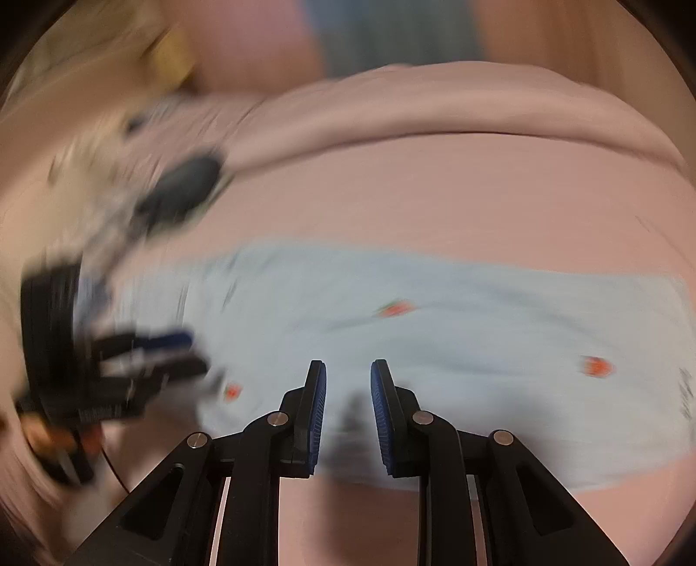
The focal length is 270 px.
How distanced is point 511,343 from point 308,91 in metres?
1.174

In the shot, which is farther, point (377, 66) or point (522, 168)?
point (377, 66)

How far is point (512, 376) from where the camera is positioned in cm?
14.3

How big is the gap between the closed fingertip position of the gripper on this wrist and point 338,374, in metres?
0.058

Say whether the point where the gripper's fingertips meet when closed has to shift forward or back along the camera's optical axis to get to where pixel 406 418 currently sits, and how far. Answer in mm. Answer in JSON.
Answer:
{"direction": "back", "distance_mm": 46}

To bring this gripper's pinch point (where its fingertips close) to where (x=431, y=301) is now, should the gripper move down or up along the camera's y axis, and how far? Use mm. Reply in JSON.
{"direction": "up", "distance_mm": 32}

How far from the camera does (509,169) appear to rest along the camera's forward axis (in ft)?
1.020

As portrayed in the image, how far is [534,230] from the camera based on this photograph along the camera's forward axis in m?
0.224

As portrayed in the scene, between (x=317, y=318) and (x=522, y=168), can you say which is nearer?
(x=317, y=318)

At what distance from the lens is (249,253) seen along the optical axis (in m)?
0.327

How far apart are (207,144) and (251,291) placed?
33.37 inches

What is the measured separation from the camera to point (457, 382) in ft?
0.503

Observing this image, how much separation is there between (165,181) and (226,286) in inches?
17.53

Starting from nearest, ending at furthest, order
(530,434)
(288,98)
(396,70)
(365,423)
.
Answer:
(530,434)
(365,423)
(396,70)
(288,98)

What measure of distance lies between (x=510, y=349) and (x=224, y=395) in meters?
0.218

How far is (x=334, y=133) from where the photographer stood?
1.597ft

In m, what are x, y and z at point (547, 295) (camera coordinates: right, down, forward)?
(0.155, -0.001, 0.171)

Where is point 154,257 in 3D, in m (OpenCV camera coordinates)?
(-0.421, -0.084, 0.482)

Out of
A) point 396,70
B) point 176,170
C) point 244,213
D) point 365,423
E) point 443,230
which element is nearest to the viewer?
point 365,423

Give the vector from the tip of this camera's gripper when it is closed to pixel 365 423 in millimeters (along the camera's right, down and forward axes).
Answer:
(10, 42, 26)

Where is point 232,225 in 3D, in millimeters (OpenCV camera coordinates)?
(-199, -122, 431)

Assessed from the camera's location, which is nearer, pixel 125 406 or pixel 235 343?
pixel 125 406

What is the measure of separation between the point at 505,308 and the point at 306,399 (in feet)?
0.515

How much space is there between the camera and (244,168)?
0.585 metres

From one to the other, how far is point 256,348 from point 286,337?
30 mm

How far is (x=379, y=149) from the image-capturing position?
0.464 m

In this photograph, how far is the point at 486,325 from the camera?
17.3 centimetres
